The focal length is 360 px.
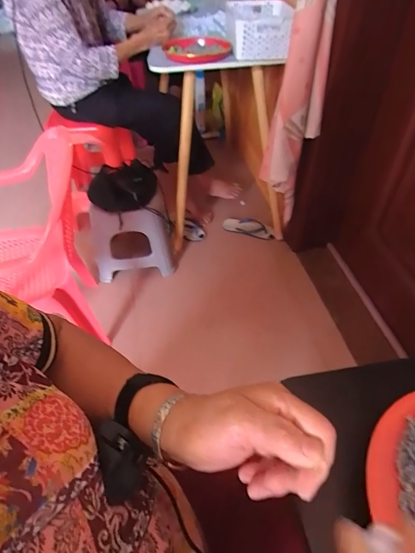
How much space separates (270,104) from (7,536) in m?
1.305

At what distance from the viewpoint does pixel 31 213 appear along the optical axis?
4.679 ft

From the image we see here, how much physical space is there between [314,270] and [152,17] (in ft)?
3.951

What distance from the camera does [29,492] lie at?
19.7cm

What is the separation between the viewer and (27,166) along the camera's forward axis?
1.010 metres

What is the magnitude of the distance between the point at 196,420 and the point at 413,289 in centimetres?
134.9

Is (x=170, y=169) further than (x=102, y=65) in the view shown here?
Yes

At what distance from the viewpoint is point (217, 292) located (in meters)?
1.382

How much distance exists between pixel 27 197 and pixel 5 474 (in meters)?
1.402

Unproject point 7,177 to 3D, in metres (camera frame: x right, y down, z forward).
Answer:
(-0.575, -0.287, 1.044)

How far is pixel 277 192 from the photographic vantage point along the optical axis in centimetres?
148.2

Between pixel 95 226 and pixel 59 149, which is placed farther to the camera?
pixel 95 226

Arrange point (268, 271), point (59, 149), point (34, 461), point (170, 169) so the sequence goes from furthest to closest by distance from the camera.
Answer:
1. point (170, 169)
2. point (268, 271)
3. point (59, 149)
4. point (34, 461)

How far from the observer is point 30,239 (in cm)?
115.0

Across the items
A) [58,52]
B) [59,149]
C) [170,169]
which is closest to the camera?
[59,149]

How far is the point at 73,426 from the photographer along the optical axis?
250 millimetres

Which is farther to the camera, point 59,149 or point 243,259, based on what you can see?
point 243,259

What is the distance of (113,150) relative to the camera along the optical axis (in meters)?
1.439

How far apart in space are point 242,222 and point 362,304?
63.9 centimetres

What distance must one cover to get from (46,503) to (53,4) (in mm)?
1288

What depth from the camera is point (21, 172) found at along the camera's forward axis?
1.029 m

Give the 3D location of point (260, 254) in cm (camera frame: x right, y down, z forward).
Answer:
(23.1, -9.5, 156.5)

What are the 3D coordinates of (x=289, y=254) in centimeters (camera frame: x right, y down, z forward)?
(35.3, -9.4, 155.9)
